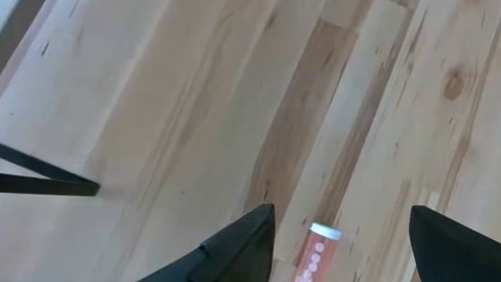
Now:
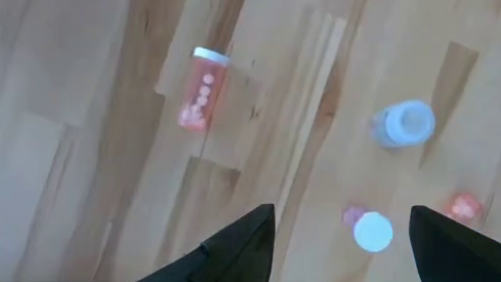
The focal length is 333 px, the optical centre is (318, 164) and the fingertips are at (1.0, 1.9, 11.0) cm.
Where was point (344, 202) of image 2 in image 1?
out of view
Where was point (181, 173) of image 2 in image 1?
out of view
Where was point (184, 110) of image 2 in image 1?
[297, 276]
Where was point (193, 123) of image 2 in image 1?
out of view
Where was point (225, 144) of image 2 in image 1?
out of view
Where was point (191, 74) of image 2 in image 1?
[304, 242]
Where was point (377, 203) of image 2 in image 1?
out of view
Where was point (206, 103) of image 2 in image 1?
[316, 269]
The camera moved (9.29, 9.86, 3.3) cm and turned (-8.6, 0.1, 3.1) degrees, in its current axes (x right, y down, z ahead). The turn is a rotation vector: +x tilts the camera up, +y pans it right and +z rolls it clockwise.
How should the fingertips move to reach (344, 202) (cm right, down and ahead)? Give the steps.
In image 1: out of view, so can't triangulate
Estimated depth ≈ 29.5 cm
Right of the camera = (x - centre x) × depth / focal length = (344 - 318) × 29.5 / 333 = 2.3 cm
Down from the camera = (y - centre y) × depth / focal length = (202 - 164) × 29.5 / 333 = 3.4 cm
From the fingertips = (right, down, depth) - fingertips = (2.3, 3.4, 29.5) - (1.0, 1.9, 11.0) = (1.3, 1.5, 18.5) cm
Between the fingers? no
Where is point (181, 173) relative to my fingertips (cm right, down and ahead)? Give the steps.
In image 1: out of view, so can't triangulate
Estimated depth ≈ 27.8 cm
Right of the camera = (x - centre x) × depth / focal length = (181 - 318) × 27.8 / 333 = -11.4 cm
Down from the camera = (y - centre y) × depth / focal length = (173 - 164) × 27.8 / 333 = 0.8 cm
From the fingertips = (right, down, depth) - fingertips = (-11.4, 0.8, 27.8) - (1.0, 1.9, 11.0) = (-12.4, -1.1, 16.8) cm
Between the fingers? no
